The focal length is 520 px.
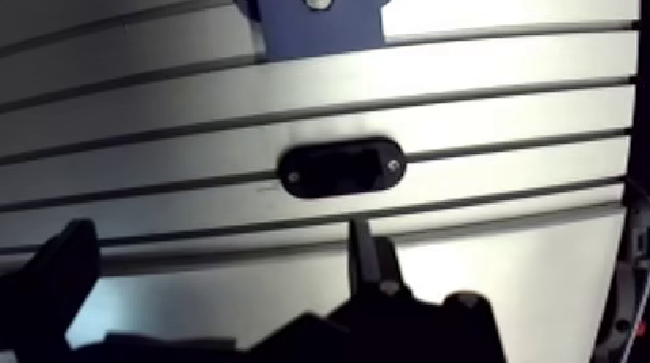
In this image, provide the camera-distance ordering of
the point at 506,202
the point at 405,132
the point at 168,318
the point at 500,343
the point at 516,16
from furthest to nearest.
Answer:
the point at 168,318, the point at 506,202, the point at 405,132, the point at 516,16, the point at 500,343

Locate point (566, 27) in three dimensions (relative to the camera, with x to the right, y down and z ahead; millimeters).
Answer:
(200, -126, 382)

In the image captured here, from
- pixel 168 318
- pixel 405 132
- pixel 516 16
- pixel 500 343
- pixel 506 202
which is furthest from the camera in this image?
pixel 168 318

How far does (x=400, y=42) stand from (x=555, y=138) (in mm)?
166

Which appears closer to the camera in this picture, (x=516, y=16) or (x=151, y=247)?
(x=516, y=16)

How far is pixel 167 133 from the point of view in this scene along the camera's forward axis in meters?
0.420

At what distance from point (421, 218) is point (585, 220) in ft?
0.532

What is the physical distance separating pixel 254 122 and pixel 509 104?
0.210 m

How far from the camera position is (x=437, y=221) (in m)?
0.460

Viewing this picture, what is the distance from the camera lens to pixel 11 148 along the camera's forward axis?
416 millimetres

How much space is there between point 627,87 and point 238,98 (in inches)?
13.31

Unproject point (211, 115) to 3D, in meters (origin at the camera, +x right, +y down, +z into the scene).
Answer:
(-0.091, -0.053, 0.408)

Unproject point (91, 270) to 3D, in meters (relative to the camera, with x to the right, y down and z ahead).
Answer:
(-0.078, 0.030, 0.161)

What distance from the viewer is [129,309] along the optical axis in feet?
1.591

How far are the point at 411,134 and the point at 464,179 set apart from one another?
65 mm

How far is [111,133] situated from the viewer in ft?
1.354

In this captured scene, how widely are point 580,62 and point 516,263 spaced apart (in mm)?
197

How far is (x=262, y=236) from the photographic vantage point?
1.523ft

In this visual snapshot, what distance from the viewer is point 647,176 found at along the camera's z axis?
1511mm

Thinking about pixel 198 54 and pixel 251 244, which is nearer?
pixel 198 54

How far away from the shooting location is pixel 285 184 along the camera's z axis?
0.427 metres

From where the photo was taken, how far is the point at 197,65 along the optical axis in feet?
1.295

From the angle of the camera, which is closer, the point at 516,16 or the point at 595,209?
the point at 516,16
